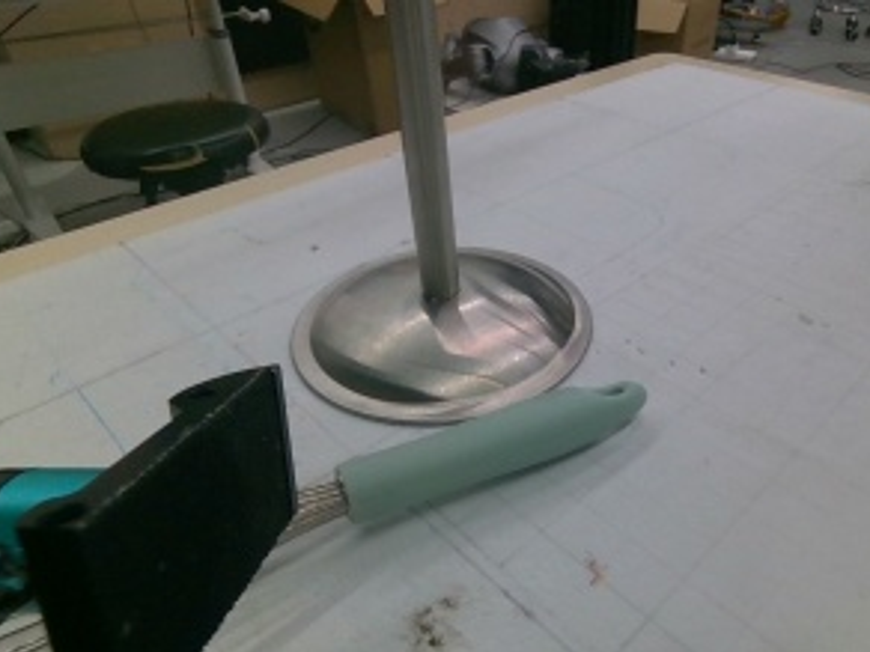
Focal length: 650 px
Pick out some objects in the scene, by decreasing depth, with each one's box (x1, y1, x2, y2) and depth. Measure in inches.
cardboard box: [283, 0, 548, 134], 82.2 in
black stool: [80, 98, 268, 205], 42.7 in
metal paper towel holder: [292, 0, 593, 423], 12.3 in

